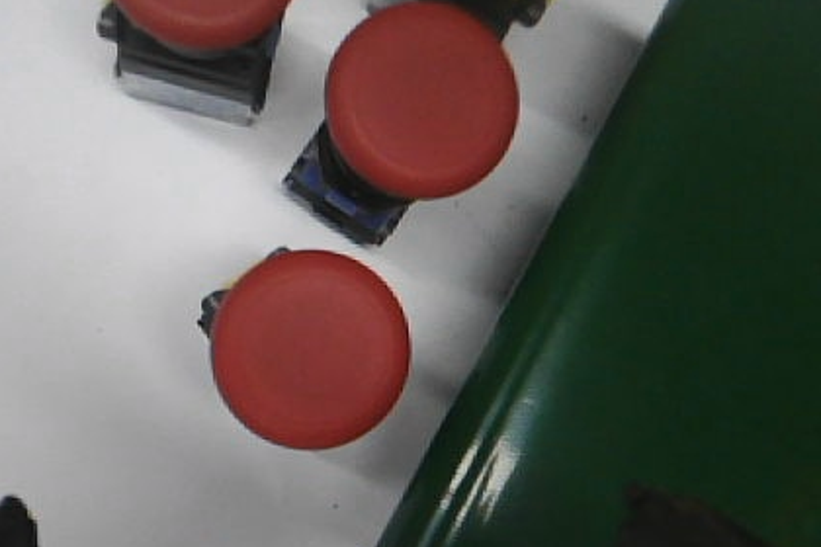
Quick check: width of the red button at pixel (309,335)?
Roughly 3.9 cm.

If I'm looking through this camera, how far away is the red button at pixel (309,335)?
Roughly 18.6 cm.

